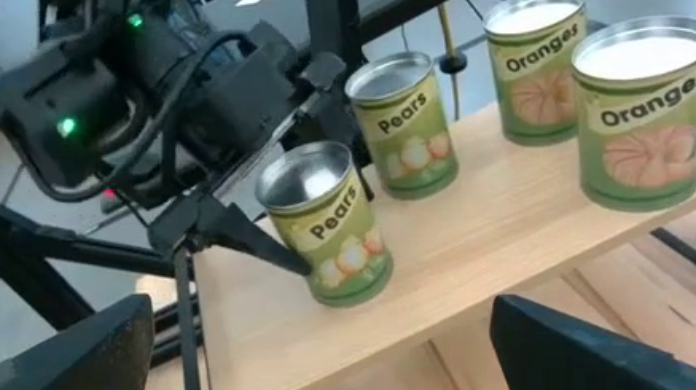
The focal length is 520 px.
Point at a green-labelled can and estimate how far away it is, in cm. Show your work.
Position in the image: (392, 91)
Opposite edges: (383, 60), (428, 194)
Apparent size = sqrt((428 - 383)**2 + (194 - 60)**2) = 141 px
Physical size ~ 11.2 cm
Depth = focal length * physical size / apparent size = 520 * 11.2 / 141 = 41.3 cm
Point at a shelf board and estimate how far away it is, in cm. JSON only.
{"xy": [481, 239], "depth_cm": 36.7}
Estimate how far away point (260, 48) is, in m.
0.294
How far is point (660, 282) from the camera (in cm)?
44.5
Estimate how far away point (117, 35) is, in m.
0.305
